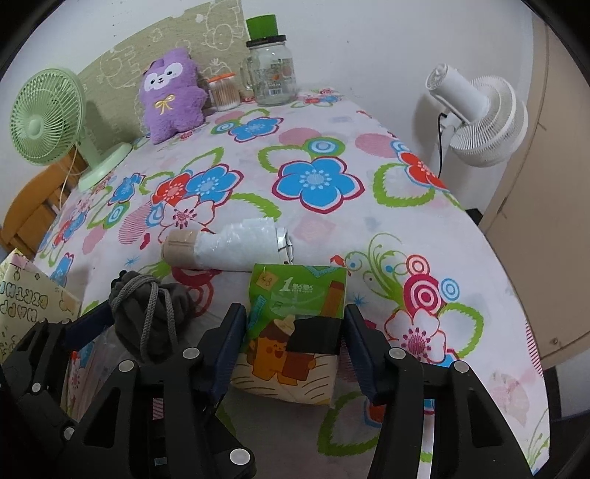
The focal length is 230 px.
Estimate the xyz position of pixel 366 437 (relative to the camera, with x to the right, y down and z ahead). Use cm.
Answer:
(3.7, 9.4, 8.2)

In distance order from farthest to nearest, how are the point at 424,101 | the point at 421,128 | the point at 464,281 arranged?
the point at 421,128 > the point at 424,101 > the point at 464,281

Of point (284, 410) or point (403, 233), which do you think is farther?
point (403, 233)

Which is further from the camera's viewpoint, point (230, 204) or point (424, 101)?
point (424, 101)

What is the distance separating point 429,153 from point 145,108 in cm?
84.9

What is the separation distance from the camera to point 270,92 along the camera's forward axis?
0.335 meters

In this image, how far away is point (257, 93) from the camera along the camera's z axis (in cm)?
34.8

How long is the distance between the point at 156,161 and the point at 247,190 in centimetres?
22.4

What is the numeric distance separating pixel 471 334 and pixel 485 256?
0.225ft

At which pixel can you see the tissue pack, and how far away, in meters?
[295,328], 0.101 meters

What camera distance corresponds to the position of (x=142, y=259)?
175 mm

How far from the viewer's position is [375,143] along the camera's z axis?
235 mm

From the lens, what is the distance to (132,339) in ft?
0.338

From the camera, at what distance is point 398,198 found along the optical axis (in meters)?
0.176

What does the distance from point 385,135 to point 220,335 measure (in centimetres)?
28.7

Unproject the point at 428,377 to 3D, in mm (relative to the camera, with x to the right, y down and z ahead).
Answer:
(49, 46, 63)

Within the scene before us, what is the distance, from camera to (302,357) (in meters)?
0.093

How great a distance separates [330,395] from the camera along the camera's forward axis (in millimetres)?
85
